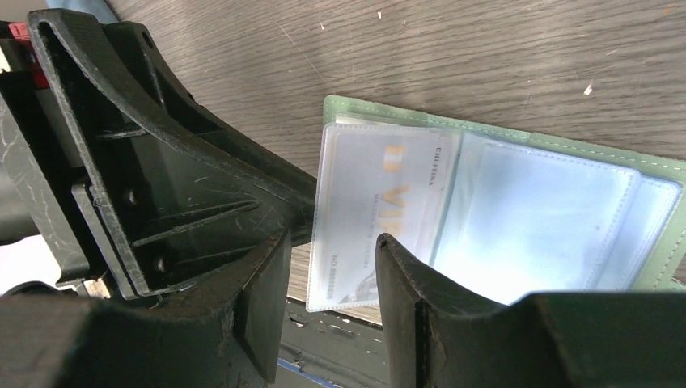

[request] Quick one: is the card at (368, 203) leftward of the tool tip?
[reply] Nope.
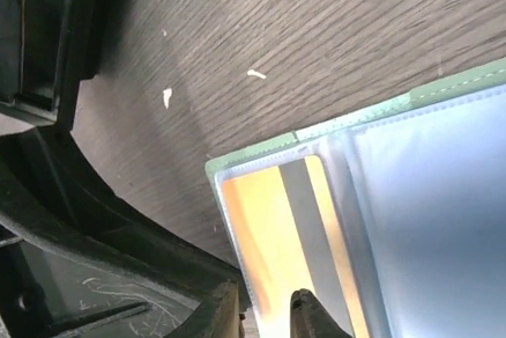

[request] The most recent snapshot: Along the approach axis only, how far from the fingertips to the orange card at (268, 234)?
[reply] 3.8 cm.
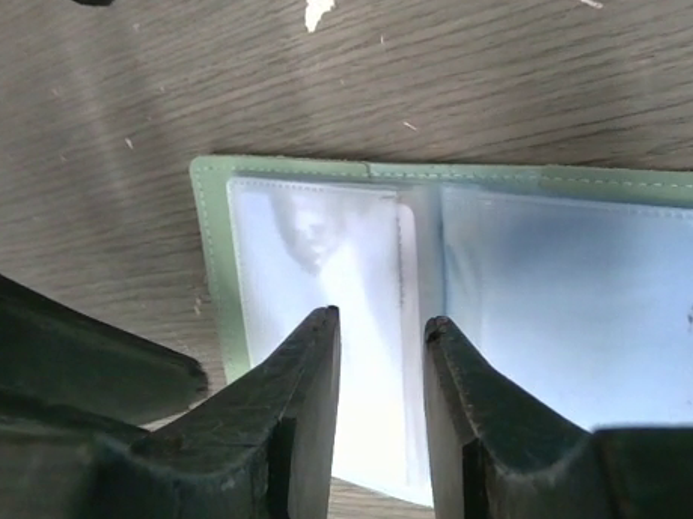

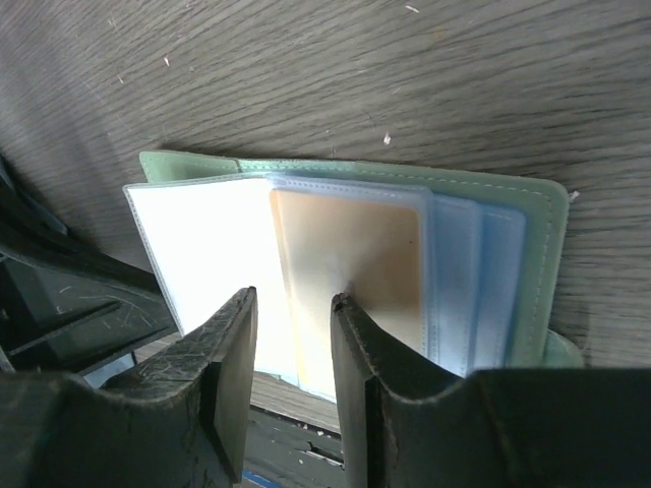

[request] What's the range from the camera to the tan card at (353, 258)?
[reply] 14.5 cm.
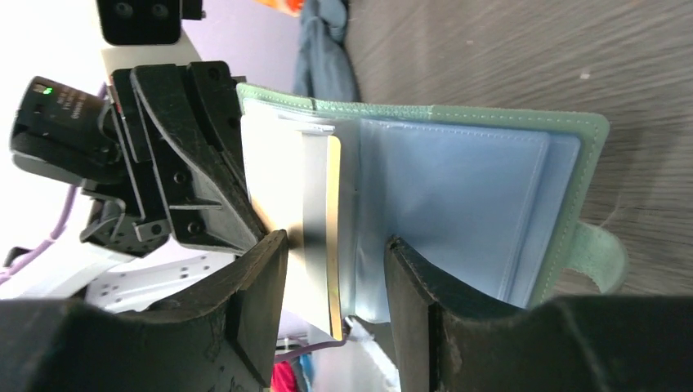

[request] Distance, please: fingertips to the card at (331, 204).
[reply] 2.7 cm.
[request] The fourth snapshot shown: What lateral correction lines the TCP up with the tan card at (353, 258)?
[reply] 2.0 cm to the right.
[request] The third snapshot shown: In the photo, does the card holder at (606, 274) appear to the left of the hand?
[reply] Nope.
